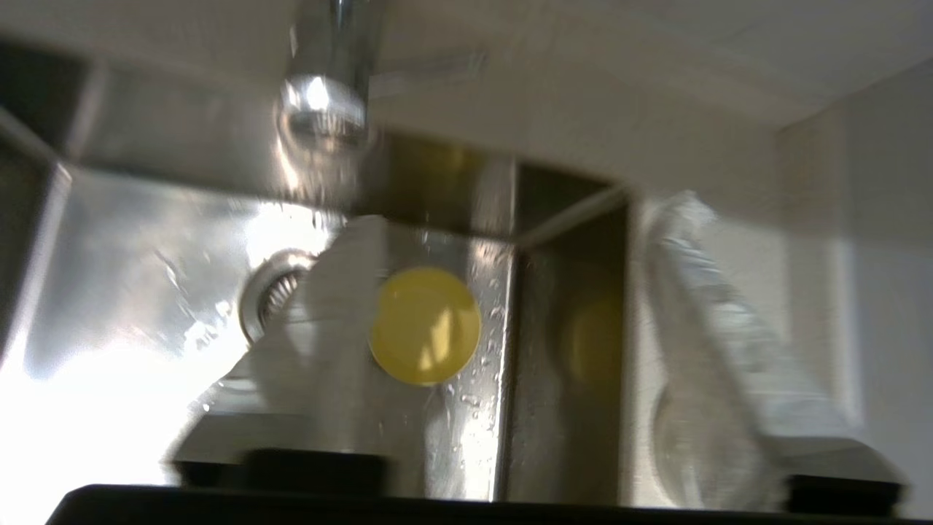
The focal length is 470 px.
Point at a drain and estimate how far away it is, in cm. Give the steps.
Location: (273, 281)
Edge pixels: (243, 328), (296, 250)
Apparent span = sqrt((296 - 243)^2 + (328 - 250)^2) = 94 px
Physical span: about 9.6 cm
Distance = focal length * physical span / apparent span = 470 * 9.6 / 94 = 48.0 cm
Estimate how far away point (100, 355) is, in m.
0.447
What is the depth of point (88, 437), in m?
0.434
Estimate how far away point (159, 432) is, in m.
0.451
